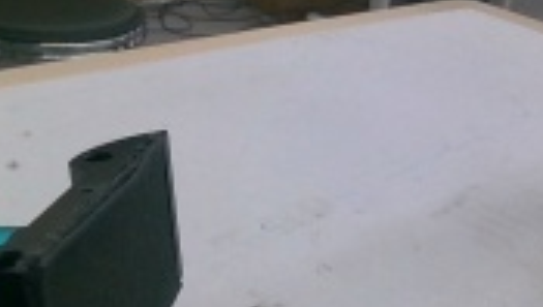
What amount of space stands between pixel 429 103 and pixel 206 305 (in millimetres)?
258

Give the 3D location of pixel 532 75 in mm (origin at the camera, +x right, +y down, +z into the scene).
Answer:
(219, -66, 543)

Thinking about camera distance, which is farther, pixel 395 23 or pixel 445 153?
pixel 395 23

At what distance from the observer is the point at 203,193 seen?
1.098 feet

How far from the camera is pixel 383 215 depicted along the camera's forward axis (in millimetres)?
328

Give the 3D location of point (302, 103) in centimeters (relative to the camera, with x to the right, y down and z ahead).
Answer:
(2.1, -3.2, 44.1)

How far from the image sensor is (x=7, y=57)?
1.129 metres

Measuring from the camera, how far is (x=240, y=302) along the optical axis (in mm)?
265

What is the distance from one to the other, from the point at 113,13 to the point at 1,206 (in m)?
0.959

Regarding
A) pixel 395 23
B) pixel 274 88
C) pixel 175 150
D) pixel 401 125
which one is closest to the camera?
pixel 175 150

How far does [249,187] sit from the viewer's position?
34.4cm

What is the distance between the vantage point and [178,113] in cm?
41.2

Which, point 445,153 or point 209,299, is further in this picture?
point 445,153

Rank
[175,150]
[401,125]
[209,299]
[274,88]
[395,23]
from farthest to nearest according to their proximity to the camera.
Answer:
[395,23] > [274,88] > [401,125] > [175,150] > [209,299]

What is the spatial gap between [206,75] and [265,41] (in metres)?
0.102

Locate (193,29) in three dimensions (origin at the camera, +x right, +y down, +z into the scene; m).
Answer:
(-0.258, -0.429, 2.403)

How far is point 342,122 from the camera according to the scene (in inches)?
16.56

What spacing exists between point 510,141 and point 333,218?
16.0cm

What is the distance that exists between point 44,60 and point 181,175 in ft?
2.754

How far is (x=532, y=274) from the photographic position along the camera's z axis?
292 mm

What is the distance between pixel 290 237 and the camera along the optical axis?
30.7 cm

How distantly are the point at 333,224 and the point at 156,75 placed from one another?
0.194 meters
